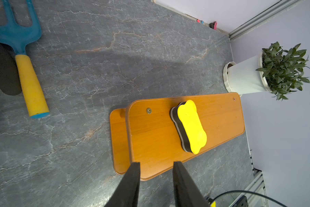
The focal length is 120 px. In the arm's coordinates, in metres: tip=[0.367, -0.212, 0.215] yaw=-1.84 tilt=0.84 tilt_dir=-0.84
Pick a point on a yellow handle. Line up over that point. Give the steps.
Yellow handle: at (31, 86)
Where the gripper would land: (131, 155)
Gap right in the picture ~ -0.133 m
Gap up in the picture ~ 0.094 m
Picture right, in the arm's axes = (cos(yaw), sin(yaw)) = (cos(-1.84), sin(-1.84)) = (-0.266, -0.964)
Picture up, in the arm's axes = (-sin(yaw), cos(yaw)) = (0.964, -0.266)
Move = gap right * picture right + gap up * picture up = -0.133 * (-0.266, -0.964) + 0.094 * (0.964, -0.266) = (0.126, 0.103) m
Target = tip + move = (0.367, -0.212) + (0.126, 0.103) = (0.493, -0.109) m
Length of the move = sqrt(0.126**2 + 0.103**2) = 0.163 m
Lined up before moving (within 0.02 m)? 0.163 >= 0.02, so no
